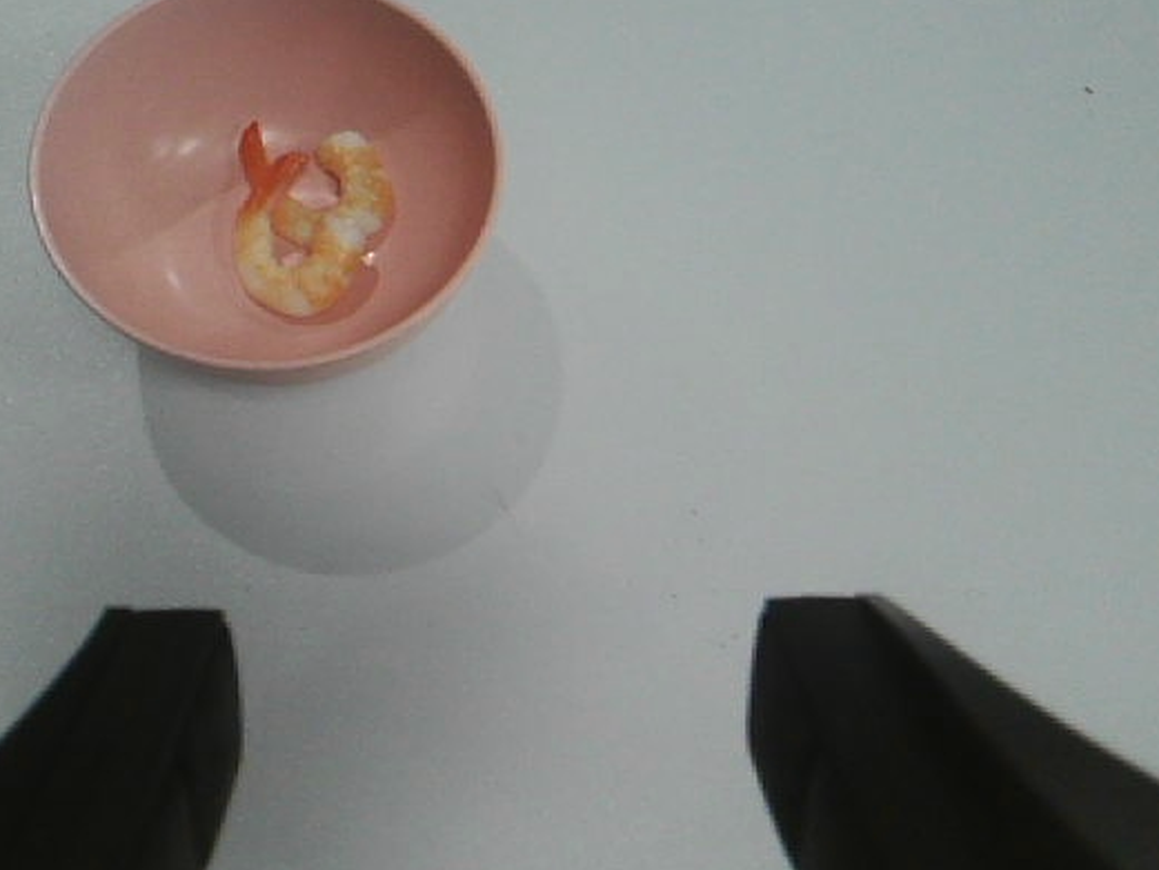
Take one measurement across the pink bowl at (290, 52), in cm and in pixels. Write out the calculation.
True size: about 13.2 cm
Edges: (37, 133), (493, 209)
Size in the image = sqrt((493 - 37)^2 + (209 - 133)^2) = 462 px
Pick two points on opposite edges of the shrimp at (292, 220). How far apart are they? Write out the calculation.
True size: about 4.7 cm
Edges: (239, 219), (383, 223)
Size in the image = sqrt((383 - 239)^2 + (223 - 219)^2) = 144 px
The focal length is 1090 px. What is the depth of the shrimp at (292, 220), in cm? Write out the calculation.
Depth = focal length * true size / size in the image = 1090 * 4.7 / 144 = 35.6 cm
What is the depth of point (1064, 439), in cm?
36.8
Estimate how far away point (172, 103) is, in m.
0.351
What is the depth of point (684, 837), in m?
0.314
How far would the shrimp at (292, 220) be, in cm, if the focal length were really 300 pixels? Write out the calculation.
Depth = focal length * true size / size in the image = 300 * 4.7 / 144 = 9.8 cm
